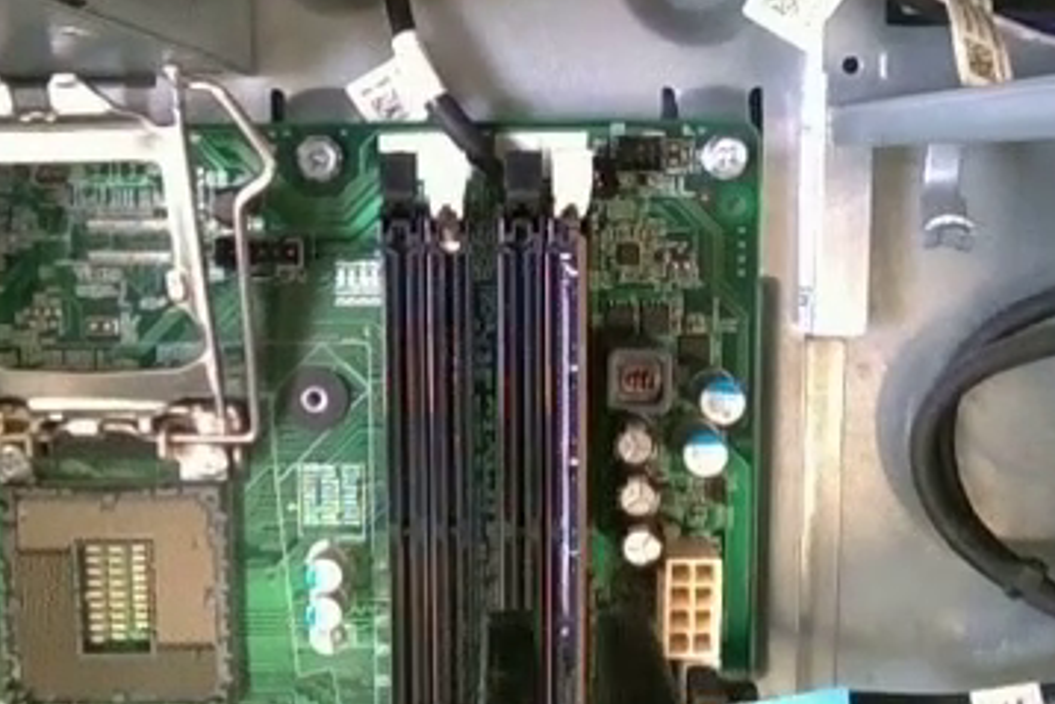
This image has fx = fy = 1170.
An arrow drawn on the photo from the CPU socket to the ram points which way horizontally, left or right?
right
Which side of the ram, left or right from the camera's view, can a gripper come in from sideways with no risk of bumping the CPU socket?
right
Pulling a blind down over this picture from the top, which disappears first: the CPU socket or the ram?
the ram
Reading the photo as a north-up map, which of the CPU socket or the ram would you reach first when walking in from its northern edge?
the ram
